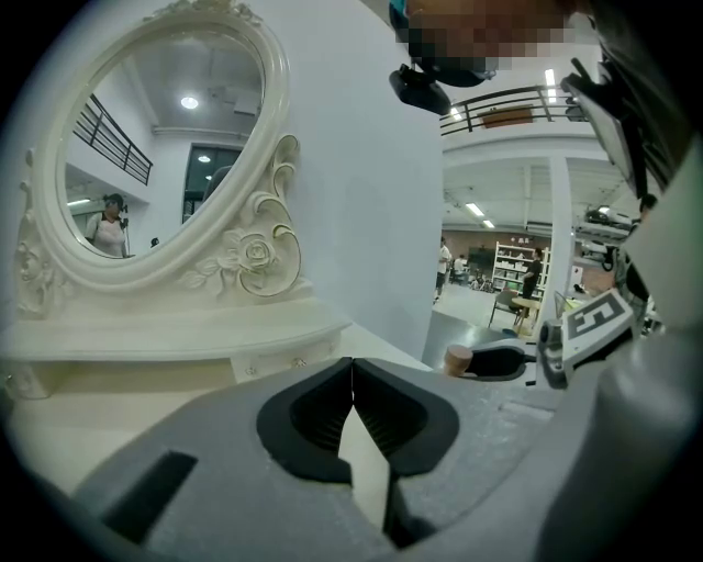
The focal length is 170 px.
- spatial distance the surface at (471, 245) to the surface at (336, 319): 5.98 m.
- distance from camera to the surface at (349, 256): 0.44 m.
- depth of the surface at (293, 176): 0.31 m.
- sensor-to-surface at (471, 245) distance: 4.65 m.
- distance between the surface at (293, 176) and the surface at (349, 256): 0.23 m.
- nearer item, the surface at (337, 280) vs the surface at (336, 319): The surface at (336, 319).
